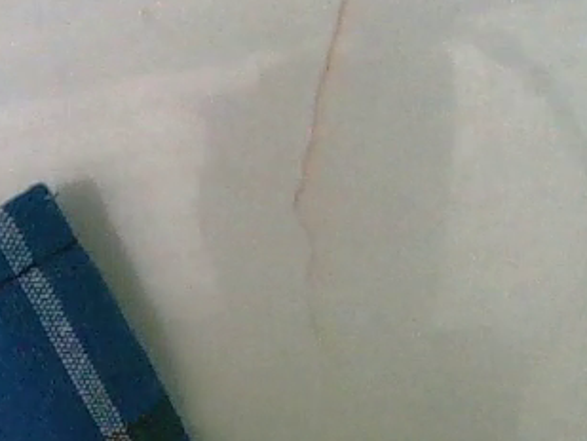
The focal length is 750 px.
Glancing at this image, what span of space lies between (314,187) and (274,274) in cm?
1.1

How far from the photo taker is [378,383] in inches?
3.57

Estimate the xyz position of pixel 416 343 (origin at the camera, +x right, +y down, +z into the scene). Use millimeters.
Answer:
(14, 15, 90)

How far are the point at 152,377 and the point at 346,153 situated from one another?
0.115 feet

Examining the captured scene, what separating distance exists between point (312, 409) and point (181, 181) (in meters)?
0.032

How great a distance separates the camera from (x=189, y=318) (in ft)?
0.297

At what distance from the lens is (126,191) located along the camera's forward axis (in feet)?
0.293

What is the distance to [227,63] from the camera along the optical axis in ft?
0.288

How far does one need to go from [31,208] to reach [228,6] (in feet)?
0.108

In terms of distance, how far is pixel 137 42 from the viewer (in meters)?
0.088

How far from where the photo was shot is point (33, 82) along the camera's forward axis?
88 mm

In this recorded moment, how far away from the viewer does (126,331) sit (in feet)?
0.292

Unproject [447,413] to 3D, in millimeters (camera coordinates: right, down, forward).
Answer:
(18, 23, 91)

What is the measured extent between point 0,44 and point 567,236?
69mm

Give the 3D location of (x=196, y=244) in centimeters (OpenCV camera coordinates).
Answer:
(-1.2, 0.3, 9.0)

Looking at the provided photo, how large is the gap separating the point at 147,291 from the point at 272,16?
0.035 m

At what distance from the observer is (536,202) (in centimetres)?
8.9

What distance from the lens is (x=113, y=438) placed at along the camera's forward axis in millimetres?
88
